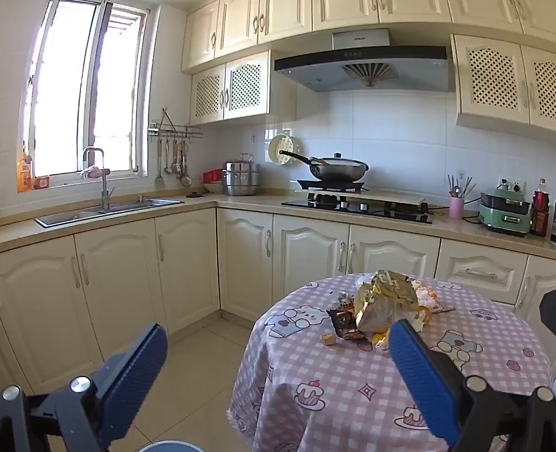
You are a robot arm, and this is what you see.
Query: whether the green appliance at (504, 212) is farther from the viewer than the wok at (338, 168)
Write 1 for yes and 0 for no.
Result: 0
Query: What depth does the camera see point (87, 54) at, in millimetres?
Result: ~1320 millimetres
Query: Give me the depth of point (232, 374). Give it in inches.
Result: ~49.4 inches
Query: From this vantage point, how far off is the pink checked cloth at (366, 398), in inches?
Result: ~11.7 inches
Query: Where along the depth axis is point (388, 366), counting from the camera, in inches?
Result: ~14.2 inches
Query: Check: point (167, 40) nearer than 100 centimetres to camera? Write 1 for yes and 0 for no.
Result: 0
